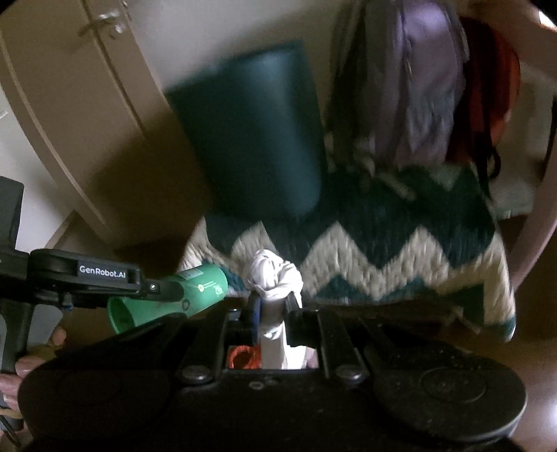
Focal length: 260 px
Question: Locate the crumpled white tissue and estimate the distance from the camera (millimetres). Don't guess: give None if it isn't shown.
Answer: (273, 278), 131 millimetres

